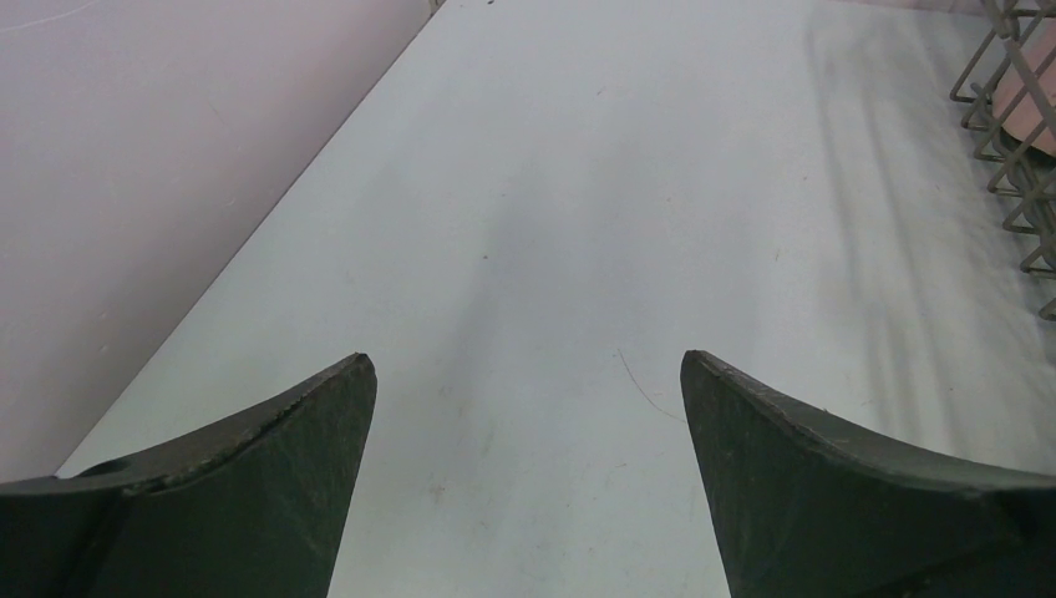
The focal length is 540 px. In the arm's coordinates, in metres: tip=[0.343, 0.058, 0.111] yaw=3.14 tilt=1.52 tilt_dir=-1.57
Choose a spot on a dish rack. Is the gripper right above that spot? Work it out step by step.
Dish rack: pixel (1024, 177)
Spot straight below the gripper: (538, 481)
Offset right in the image ≈ 0.285 m
Offset up in the image ≈ 0.163 m
Image right, in the arm's axes = (cos(yaw), sin(yaw)) = (cos(3.14), sin(3.14)) = (-1.000, 0.002)
Image up, in the arm's axes = (-sin(yaw), cos(yaw)) = (-0.002, -1.000)
Move = offset right × image right + offset up × image up = 0.285 × (-1.000, 0.002) + 0.163 × (-0.002, -1.000) = (-0.285, -0.162) m
Target = tip + move = (0.343, 0.058) + (-0.285, -0.162) = (0.058, -0.104) m
Distance to move = √((-0.285)² + (-0.162)²) = 0.328 m
Lined up (within 0.02 m)? 0.328 ≥ 0.02, so no
